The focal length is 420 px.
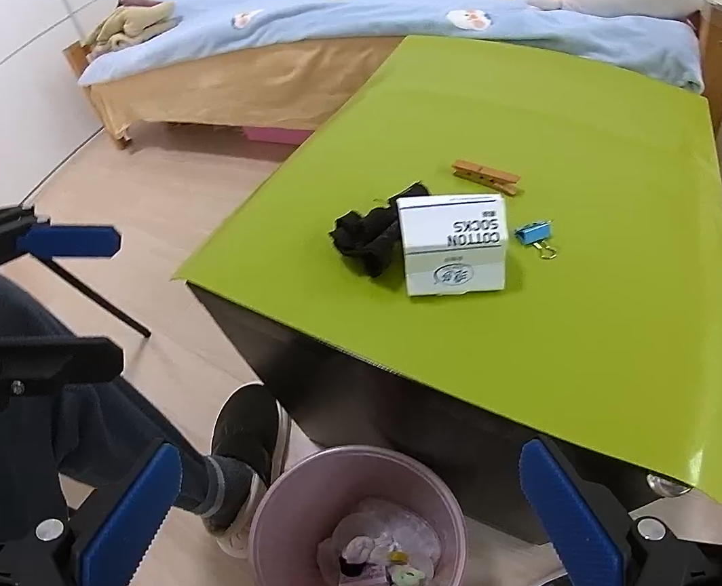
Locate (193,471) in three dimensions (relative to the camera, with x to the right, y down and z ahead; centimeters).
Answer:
(-18.9, 19.8, 41.1)

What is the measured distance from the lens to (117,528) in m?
0.065

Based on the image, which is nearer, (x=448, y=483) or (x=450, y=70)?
(x=448, y=483)

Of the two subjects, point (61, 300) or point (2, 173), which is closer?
point (61, 300)

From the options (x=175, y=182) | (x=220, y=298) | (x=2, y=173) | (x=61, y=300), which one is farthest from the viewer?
(x=2, y=173)

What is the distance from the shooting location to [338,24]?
69.5 centimetres

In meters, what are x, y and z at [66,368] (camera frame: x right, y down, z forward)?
(-0.097, 0.023, 0.111)

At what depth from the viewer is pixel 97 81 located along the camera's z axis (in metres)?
1.143

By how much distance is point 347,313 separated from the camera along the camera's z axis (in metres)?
0.280

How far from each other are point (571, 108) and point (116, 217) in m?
1.291

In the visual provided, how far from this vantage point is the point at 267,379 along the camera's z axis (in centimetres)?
44.6

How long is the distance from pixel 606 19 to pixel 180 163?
4.260 feet

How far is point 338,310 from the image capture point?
0.283 m

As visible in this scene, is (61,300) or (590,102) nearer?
(590,102)

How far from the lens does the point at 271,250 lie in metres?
0.333

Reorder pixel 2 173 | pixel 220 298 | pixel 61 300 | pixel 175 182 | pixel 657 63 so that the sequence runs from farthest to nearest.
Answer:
pixel 2 173 > pixel 175 182 > pixel 61 300 > pixel 657 63 > pixel 220 298

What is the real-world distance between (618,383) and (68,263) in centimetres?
140.1

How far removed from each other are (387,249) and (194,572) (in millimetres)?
580

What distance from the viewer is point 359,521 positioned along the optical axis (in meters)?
0.504

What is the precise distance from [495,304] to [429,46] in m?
0.511

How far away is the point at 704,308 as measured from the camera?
0.234m

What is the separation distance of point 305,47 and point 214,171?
1.851 feet

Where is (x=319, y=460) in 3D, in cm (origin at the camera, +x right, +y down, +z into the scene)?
(-4.1, 16.7, 39.3)
